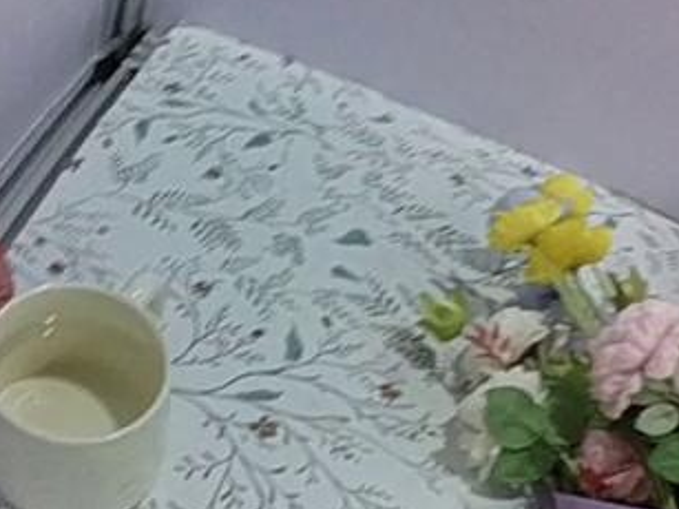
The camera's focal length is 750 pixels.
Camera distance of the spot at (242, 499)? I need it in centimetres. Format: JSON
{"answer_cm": 39.7}

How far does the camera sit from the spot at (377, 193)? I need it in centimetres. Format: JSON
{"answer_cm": 61.1}

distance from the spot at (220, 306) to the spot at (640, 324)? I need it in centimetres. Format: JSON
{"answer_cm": 25.9}

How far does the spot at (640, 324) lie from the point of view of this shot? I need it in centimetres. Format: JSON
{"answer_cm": 40.7}

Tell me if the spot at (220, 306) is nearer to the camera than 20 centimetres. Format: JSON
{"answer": false}

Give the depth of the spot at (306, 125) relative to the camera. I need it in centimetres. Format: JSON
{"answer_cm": 63.9}

